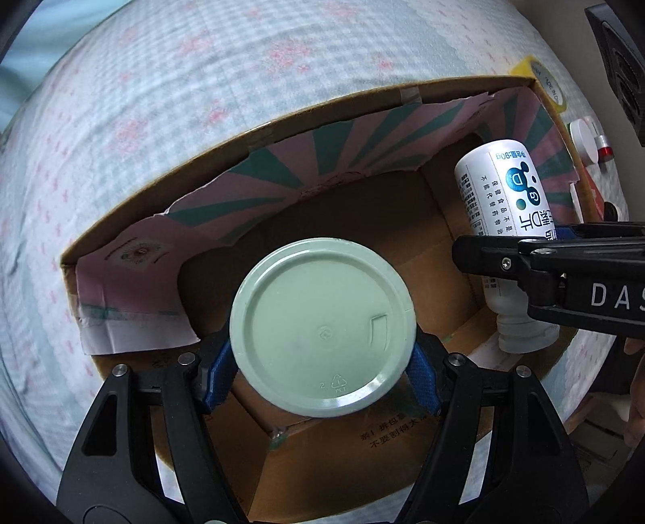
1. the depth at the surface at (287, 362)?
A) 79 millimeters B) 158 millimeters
A
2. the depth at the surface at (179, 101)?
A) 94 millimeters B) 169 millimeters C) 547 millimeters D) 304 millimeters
B
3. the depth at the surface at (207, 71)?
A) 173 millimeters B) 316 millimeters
A
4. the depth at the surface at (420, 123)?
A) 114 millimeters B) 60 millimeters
A
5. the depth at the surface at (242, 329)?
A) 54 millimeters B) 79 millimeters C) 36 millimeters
B
